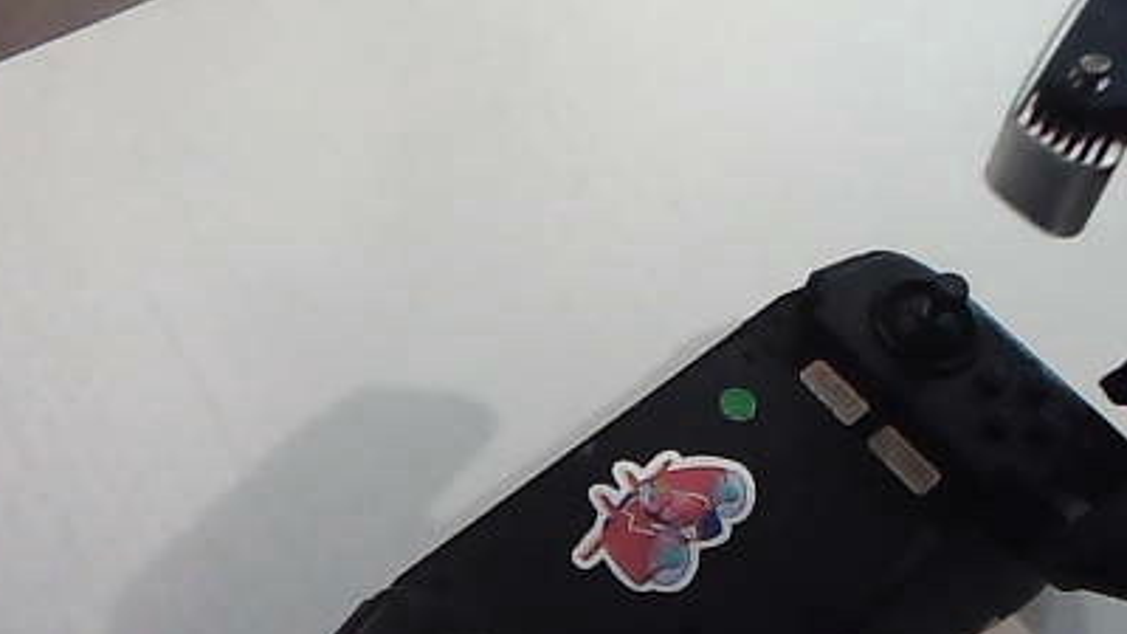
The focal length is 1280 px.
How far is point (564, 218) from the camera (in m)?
0.396
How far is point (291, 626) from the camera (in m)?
0.317
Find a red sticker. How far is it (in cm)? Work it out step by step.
Pixel: (674, 508)
Edge pixels: (589, 501), (729, 537)
Size in pixels = √((729 − 589)² + (537 − 501)²) = 145 px
Physical size ≈ 3.6 cm
Distance from the camera = focal length × physical size ÷ size in pixels = 1280 × 3.6 ÷ 145 = 31.8 cm
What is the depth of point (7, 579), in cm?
30.8
